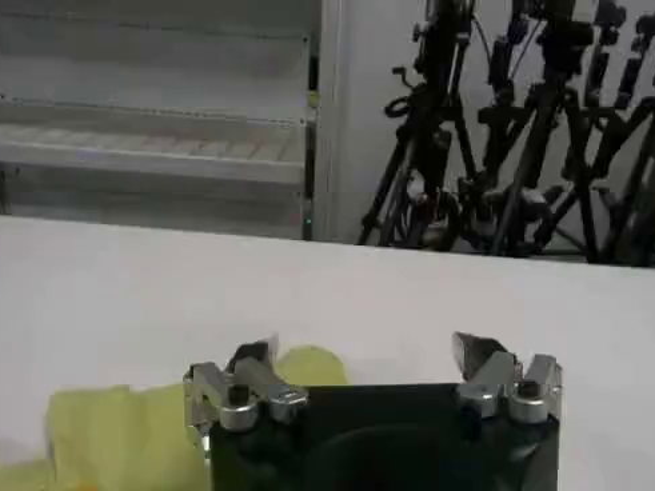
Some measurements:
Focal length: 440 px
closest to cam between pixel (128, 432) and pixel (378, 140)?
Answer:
pixel (128, 432)
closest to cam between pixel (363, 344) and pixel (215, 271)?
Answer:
pixel (363, 344)
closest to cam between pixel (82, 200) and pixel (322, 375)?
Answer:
pixel (322, 375)
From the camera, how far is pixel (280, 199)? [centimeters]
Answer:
126.2
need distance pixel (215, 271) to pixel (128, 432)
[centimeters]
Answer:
16.2
